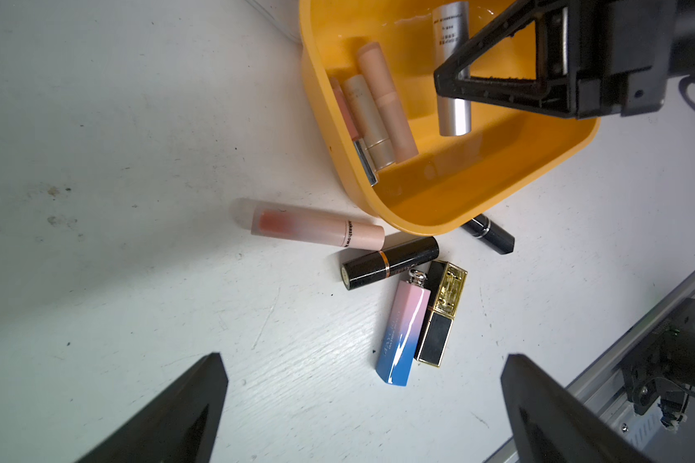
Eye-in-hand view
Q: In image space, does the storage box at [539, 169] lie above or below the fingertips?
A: The storage box at [539, 169] appears above the fingertips in the 2D image.
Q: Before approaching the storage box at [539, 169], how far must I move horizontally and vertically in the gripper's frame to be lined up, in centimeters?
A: It's 12.1 cm right and 2.3 cm up.
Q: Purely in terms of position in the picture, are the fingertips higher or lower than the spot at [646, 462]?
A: The fingertips are higher in the picture.
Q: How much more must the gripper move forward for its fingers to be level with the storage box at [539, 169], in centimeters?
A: That'd be 13.0 cm.
